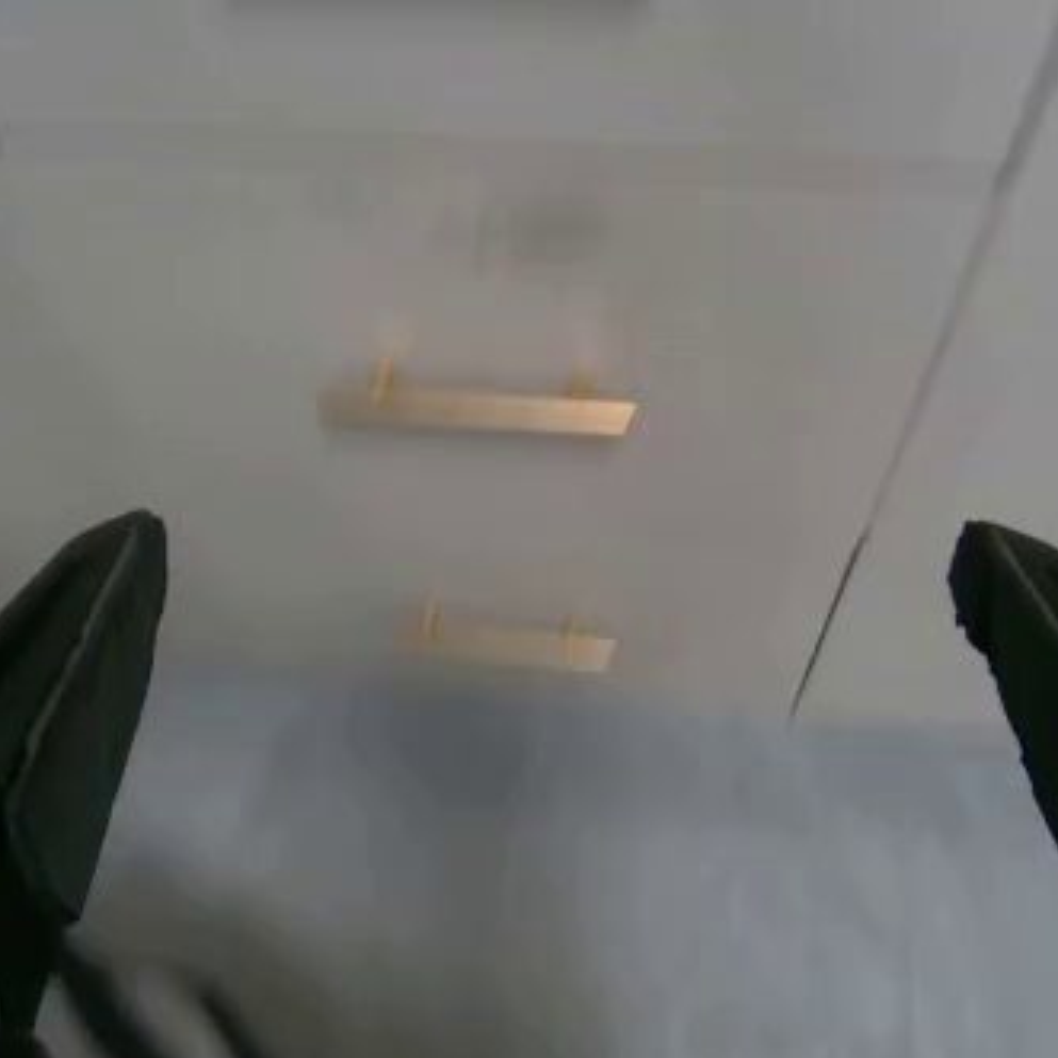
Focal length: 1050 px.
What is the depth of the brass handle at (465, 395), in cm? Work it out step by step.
Real size ≈ 14.9 cm
Endpoints: (350, 388), (634, 406)
Size in pixels = √((634 - 350)² + (406 - 388)²) = 285 px
Depth = focal length · real size / size in pixels = 1050 · 14.9 / 285 = 54.9 cm
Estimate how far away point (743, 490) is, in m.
0.58
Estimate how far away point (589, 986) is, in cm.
72.6
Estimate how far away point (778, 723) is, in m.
0.81
